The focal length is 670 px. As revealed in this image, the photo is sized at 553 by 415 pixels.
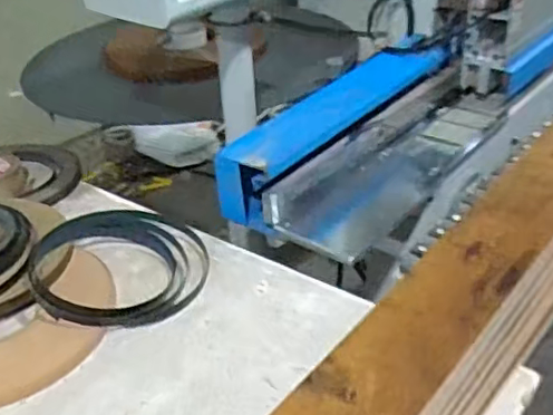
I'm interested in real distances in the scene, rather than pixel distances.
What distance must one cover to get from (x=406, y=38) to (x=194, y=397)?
872 mm

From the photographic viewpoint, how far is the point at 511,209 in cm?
79.5

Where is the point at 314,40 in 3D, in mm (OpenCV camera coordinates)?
(91, -394, 1591)

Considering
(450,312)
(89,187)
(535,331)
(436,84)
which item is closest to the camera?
(450,312)

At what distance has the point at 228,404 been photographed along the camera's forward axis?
0.729 meters

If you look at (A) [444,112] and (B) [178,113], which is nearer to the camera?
(A) [444,112]

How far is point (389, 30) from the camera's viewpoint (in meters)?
1.334

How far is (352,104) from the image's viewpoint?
3.605 feet

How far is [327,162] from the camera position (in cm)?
103.8

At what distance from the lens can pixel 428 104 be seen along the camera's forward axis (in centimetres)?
124.5

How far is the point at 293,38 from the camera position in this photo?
158.3cm

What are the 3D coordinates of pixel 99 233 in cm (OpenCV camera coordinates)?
(-25.8, 3.8, 97.0)

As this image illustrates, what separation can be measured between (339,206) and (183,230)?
270 mm

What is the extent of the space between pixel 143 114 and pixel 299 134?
78.8 centimetres

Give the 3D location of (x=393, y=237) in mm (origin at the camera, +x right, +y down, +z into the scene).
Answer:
(185, 47, 1072)

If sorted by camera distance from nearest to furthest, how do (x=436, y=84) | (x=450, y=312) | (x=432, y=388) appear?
1. (x=432, y=388)
2. (x=450, y=312)
3. (x=436, y=84)

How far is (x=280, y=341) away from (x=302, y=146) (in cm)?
32.5

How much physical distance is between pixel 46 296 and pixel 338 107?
533 mm

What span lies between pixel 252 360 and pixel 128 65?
1.050m

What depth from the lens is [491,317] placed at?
0.649 meters

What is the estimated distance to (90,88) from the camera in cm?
161.2

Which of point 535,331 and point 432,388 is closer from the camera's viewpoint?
point 432,388

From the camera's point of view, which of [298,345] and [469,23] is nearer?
[298,345]
